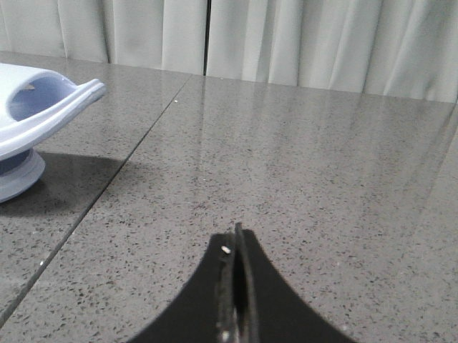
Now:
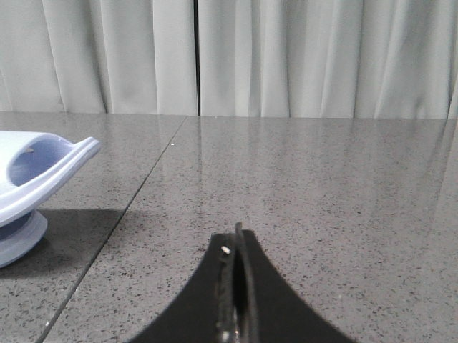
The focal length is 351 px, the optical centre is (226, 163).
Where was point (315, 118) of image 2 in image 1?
[323, 90]
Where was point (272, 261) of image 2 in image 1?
[272, 223]
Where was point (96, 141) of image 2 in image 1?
[102, 84]
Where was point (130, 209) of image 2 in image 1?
[130, 160]
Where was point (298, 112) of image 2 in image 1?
[306, 82]
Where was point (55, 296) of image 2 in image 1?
[51, 237]
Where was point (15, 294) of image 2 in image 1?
[9, 231]
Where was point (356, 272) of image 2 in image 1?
[355, 242]
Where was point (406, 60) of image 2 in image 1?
[424, 37]
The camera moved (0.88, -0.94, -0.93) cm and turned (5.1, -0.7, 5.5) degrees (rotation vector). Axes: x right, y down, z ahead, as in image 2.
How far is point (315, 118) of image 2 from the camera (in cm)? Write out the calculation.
Same point in image 1: (323, 90)
Lens distortion: small
Corrected for the turn = (323, 90) rotated by (-5.1, 0.7, -5.5) degrees = (320, 113)
Disparity in x = 320 − 315 = 5 px, too small to triangulate
Depth by eye ≈ 73.3 cm
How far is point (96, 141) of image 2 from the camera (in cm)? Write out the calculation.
Same point in image 1: (102, 84)
Lens distortion: small
Corrected for the turn = (102, 84) rotated by (-5.1, 0.7, -5.5) degrees = (103, 128)
Disparity in y = 128 − 141 = -13 px
Pixels from centre = 128 − 163 = -35 px
Depth = (focal length × move down − pixels from centre × move ahead) ÷ disparity = (351 × (-0.94) − (-35) × (-0.93)) ÷ (-13) = (-329.94 − 32.55) ÷ (-13) = -362.49 ÷ (-13) = 27.9 cm
